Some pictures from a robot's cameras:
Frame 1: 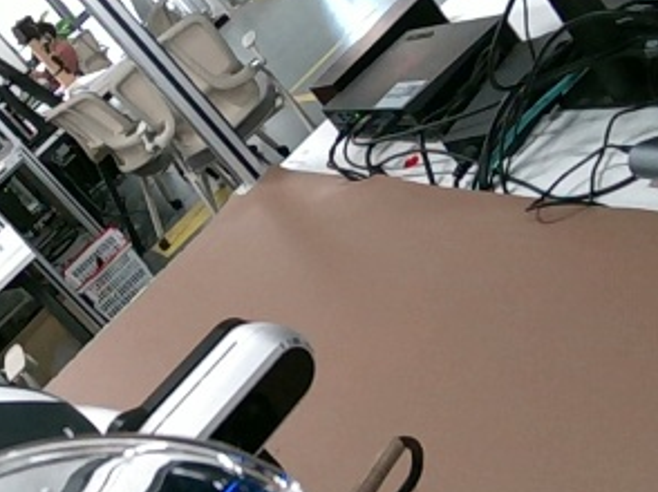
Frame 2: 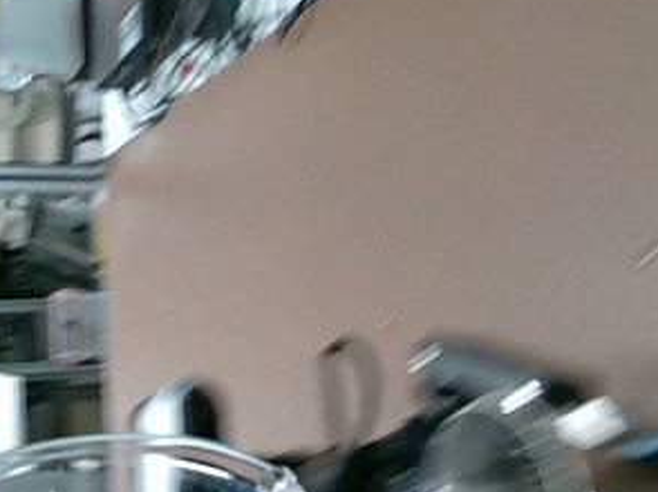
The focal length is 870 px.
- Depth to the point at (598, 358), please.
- Approx. 51.0 cm.
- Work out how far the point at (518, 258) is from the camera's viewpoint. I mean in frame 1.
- Approx. 77.7 cm.
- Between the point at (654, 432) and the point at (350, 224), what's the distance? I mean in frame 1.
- Approx. 53.9 cm.
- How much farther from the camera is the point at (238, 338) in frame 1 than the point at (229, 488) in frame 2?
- 16.8 cm.
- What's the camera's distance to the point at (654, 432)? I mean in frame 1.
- Approx. 55.0 cm.
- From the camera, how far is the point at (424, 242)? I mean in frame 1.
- Approx. 89.8 cm.
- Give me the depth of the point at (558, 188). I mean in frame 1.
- Approx. 83.1 cm.
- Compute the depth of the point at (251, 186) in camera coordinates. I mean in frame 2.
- Approx. 89.5 cm.
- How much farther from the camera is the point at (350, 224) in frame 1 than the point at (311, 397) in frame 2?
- 25.7 cm.
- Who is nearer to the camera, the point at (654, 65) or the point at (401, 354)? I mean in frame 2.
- The point at (654, 65).
